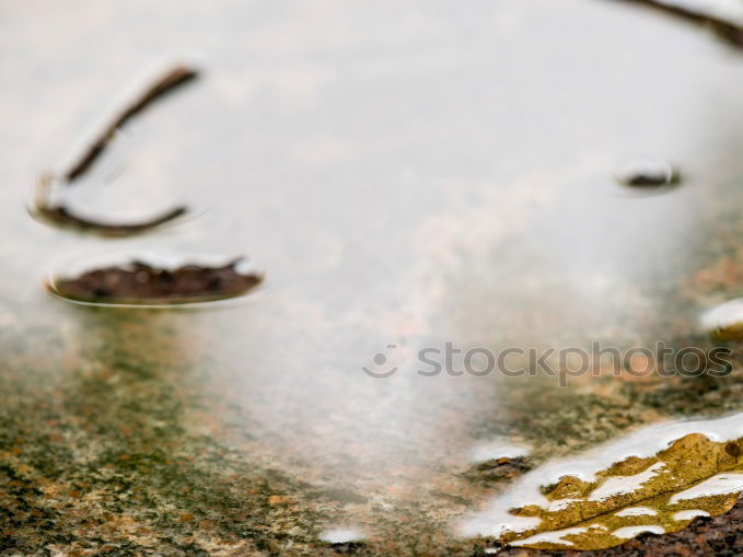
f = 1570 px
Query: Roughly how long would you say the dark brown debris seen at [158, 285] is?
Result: 3.1 cm
